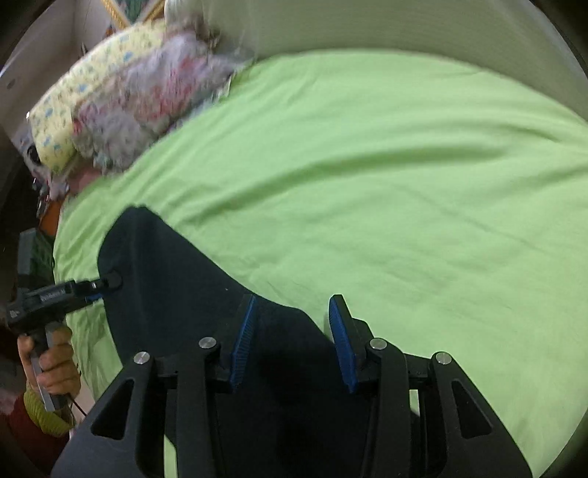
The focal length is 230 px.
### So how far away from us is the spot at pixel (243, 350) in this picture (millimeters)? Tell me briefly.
The camera sees the spot at pixel (243, 350) at a depth of 82 mm.

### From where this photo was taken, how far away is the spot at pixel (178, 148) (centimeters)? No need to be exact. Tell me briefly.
Relative to the camera, the spot at pixel (178, 148) sits at a depth of 32 cm.

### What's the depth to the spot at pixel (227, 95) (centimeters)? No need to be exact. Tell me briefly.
The spot at pixel (227, 95) has a depth from the camera of 35 cm.

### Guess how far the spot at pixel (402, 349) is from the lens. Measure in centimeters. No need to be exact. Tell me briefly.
Relative to the camera, the spot at pixel (402, 349) sits at a depth of 11 cm.

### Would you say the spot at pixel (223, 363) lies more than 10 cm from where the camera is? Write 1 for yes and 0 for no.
0

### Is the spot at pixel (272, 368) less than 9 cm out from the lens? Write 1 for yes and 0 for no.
0

